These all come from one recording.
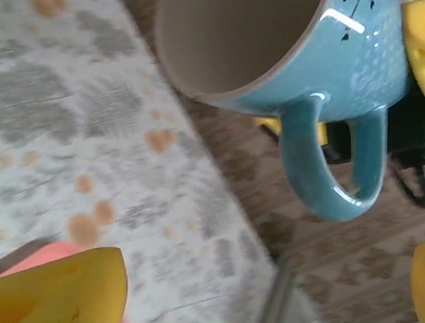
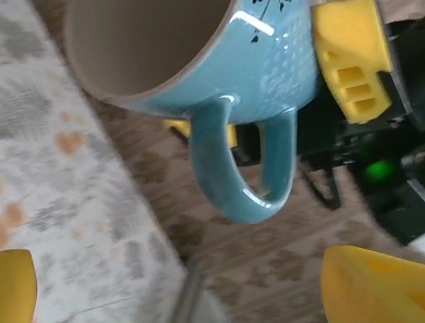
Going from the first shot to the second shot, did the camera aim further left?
No.
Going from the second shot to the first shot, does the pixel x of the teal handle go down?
No.
